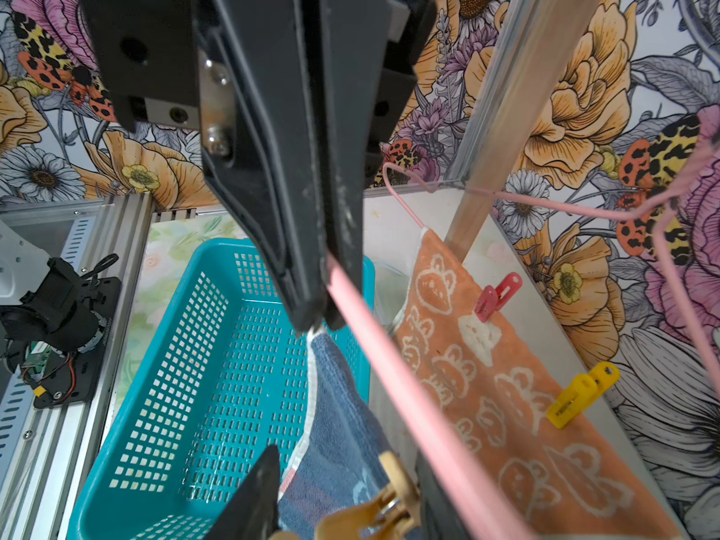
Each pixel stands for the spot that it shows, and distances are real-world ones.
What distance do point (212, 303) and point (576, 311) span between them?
0.582m

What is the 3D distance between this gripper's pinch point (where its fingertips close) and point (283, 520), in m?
0.091

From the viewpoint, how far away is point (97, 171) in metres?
0.572

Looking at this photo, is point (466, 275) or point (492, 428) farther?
point (492, 428)

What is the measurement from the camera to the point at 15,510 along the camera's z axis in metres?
0.329

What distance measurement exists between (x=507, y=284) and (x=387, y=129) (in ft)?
0.524

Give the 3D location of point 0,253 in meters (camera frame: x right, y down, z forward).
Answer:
(-0.383, -0.017, 0.307)

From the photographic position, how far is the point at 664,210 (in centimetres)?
37.6

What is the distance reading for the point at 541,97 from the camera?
0.698ft

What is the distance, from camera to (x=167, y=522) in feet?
1.013

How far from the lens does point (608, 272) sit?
0.451m

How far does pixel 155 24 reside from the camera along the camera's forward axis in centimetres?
8.0

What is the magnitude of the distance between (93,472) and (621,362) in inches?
25.96

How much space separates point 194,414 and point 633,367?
607 mm

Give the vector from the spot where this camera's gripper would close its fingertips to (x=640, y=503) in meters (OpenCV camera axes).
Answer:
(0.167, 0.073, 0.084)

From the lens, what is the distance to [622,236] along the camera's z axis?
42.7cm

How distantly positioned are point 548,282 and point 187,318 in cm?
59.6

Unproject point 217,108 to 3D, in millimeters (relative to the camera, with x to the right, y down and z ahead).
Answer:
(-42, -44, 89)

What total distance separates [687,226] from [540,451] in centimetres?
31.0

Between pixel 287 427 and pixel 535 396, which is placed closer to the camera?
pixel 535 396

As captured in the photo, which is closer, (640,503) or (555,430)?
(640,503)

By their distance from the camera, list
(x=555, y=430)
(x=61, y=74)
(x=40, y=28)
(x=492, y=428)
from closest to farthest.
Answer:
(x=555, y=430) < (x=492, y=428) < (x=40, y=28) < (x=61, y=74)

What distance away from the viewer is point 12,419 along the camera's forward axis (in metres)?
0.380

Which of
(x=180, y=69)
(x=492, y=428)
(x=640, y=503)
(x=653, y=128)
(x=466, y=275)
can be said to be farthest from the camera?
(x=653, y=128)

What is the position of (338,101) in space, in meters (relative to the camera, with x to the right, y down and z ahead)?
(-0.005, -0.033, 0.065)

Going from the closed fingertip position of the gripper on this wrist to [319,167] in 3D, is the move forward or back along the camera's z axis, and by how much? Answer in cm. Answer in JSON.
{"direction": "back", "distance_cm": 3.0}

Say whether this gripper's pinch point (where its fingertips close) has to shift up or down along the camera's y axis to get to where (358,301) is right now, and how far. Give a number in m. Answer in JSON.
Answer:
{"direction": "up", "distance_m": 0.049}
